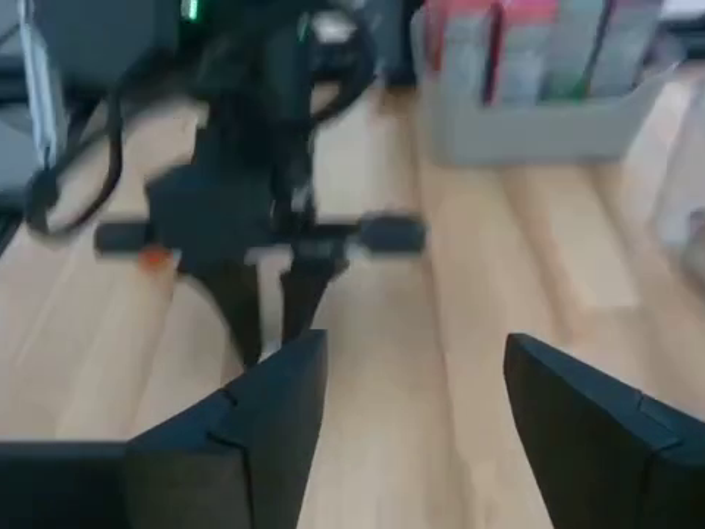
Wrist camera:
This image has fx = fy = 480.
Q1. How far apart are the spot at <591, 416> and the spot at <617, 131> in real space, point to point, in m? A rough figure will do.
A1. 0.38 m

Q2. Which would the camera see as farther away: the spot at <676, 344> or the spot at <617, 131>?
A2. the spot at <617, 131>

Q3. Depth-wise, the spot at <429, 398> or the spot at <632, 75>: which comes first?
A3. the spot at <429, 398>

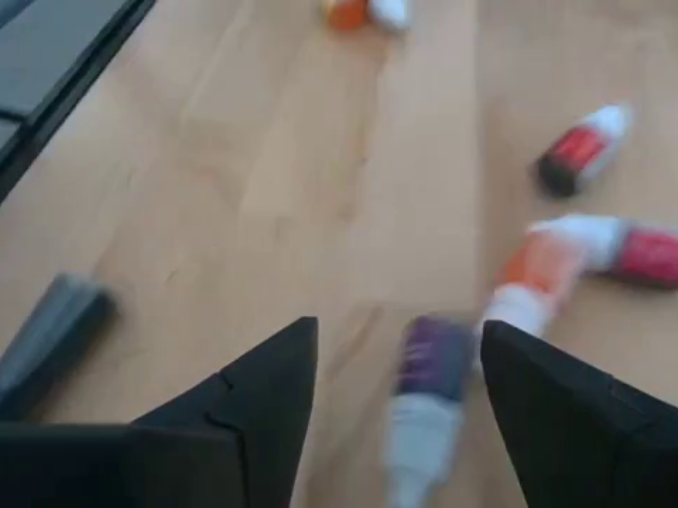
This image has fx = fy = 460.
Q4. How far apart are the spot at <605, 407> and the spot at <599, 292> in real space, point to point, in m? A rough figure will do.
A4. 0.09 m

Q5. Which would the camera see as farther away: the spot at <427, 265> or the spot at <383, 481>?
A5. the spot at <427, 265>

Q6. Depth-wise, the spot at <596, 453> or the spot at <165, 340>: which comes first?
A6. the spot at <596, 453>

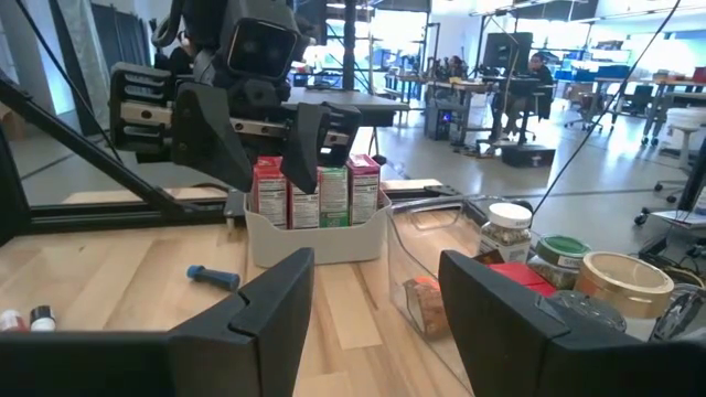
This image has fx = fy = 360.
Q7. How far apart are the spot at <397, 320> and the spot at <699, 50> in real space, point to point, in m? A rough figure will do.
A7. 5.29 m

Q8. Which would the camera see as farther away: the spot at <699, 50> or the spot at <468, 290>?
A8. the spot at <699, 50>

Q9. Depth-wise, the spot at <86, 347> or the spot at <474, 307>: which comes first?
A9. the spot at <86, 347>

